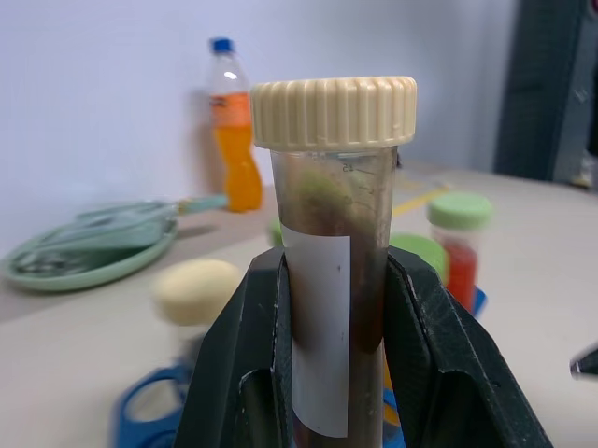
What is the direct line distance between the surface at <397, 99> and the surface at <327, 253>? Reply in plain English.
Around 3.2 cm, point to point.
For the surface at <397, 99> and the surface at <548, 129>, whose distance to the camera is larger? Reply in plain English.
the surface at <548, 129>
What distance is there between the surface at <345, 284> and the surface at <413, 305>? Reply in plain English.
1.5 cm or so.
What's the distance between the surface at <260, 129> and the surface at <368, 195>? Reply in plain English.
roughly 2.5 cm
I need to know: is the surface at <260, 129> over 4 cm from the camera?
yes
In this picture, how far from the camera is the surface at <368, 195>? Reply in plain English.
7.3 cm, roughly.
